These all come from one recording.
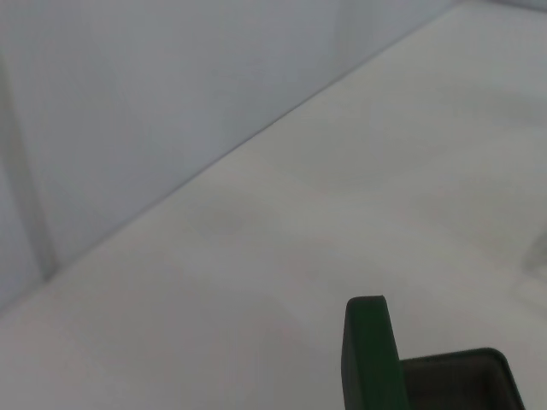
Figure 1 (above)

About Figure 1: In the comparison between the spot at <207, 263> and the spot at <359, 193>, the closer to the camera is the spot at <207, 263>.
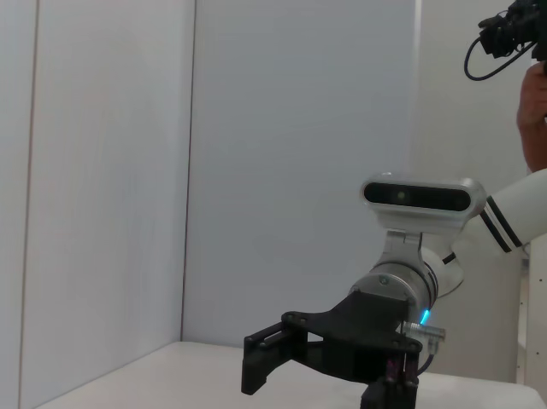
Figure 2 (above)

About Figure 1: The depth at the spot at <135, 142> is 40.2 centimetres.
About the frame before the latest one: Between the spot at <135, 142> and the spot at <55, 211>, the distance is 7.9 centimetres.
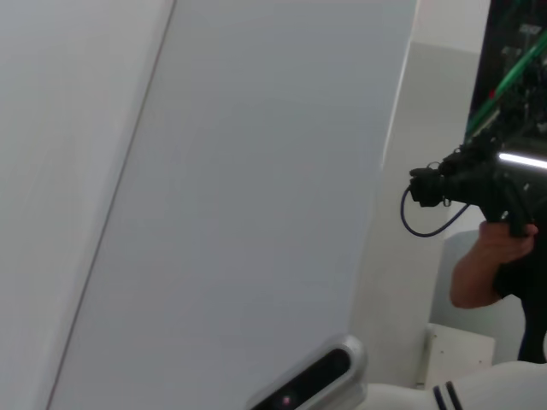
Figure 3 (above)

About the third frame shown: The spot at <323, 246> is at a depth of 75.7 centimetres.
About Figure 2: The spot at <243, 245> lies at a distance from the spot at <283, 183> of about 13.2 centimetres.
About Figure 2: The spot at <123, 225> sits 75.8 centimetres from the camera.
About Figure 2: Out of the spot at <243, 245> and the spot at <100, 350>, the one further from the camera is the spot at <243, 245>.
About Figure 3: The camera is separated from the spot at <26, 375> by 67.1 centimetres.
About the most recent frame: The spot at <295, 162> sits 79.1 centimetres from the camera.
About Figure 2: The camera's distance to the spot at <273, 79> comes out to 90.9 centimetres.
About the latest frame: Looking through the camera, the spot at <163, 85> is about 85.2 centimetres away.
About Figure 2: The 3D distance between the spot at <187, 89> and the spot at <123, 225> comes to 32.0 centimetres.
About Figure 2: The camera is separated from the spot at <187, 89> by 95.4 centimetres.
